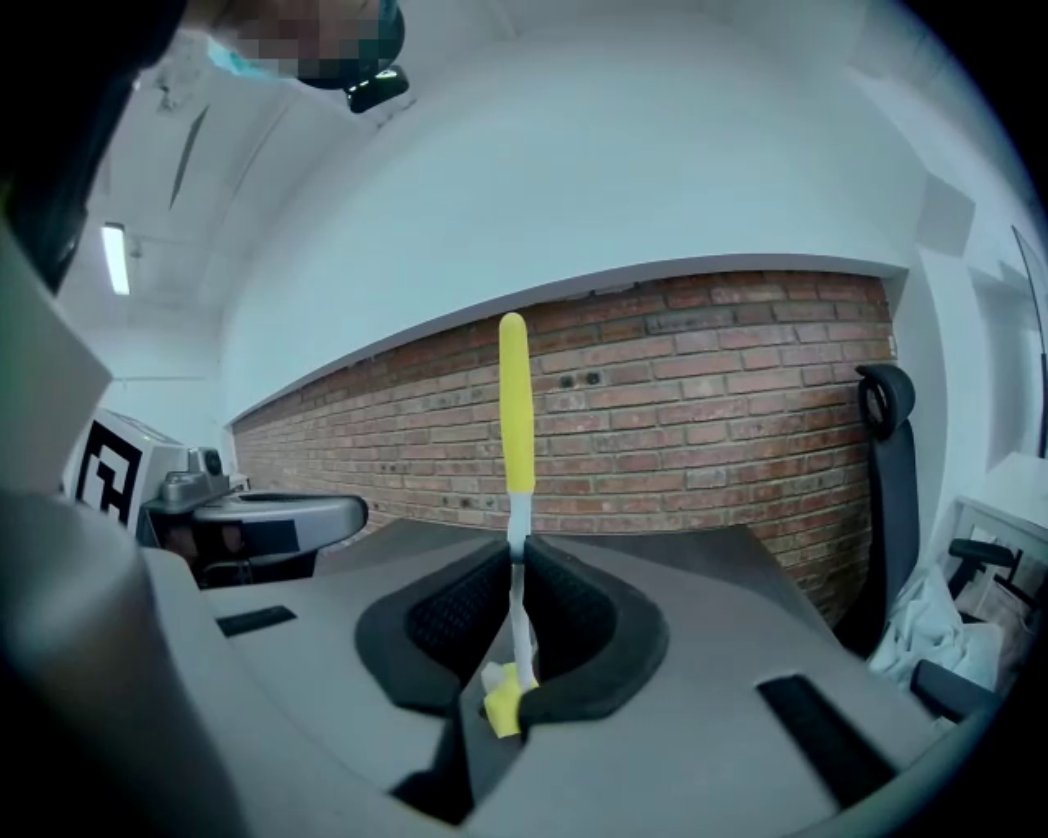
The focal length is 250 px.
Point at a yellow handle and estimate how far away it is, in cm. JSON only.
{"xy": [514, 373], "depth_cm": 11.2}
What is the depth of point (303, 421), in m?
1.168
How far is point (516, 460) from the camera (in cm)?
11.5
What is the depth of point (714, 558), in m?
0.428
